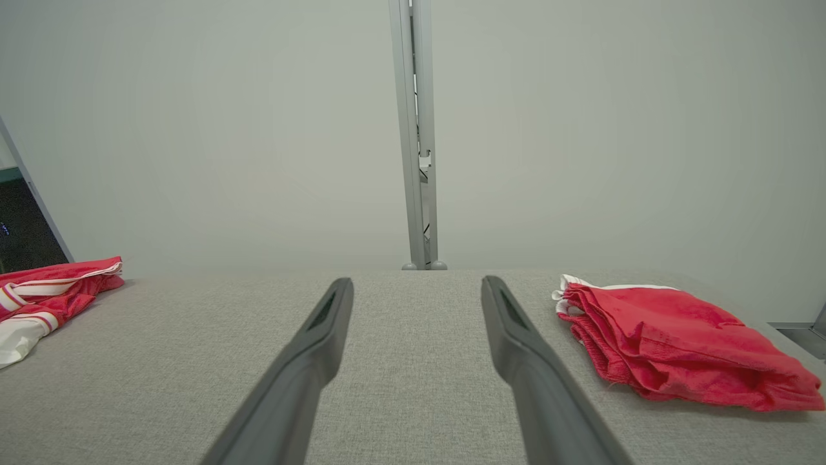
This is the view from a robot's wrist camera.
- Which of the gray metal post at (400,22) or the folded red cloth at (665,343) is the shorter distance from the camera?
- the folded red cloth
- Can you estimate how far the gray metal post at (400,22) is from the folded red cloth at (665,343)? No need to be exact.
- approx. 64 centimetres
